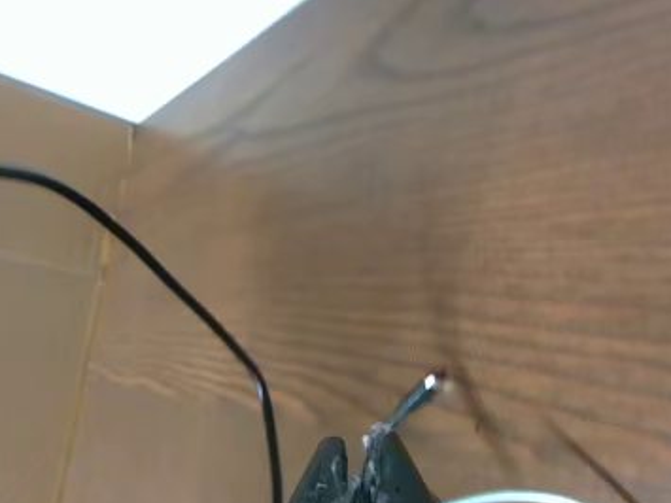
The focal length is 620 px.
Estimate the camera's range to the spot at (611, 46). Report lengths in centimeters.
28.1 cm, roughly.
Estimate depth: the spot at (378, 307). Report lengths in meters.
Approximately 0.365 m.
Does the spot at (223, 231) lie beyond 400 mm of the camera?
yep
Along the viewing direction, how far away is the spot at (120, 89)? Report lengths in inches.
The depth is 30.5 in.
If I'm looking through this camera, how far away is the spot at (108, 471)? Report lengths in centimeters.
Its depth is about 64.1 cm.
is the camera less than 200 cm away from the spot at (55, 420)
yep
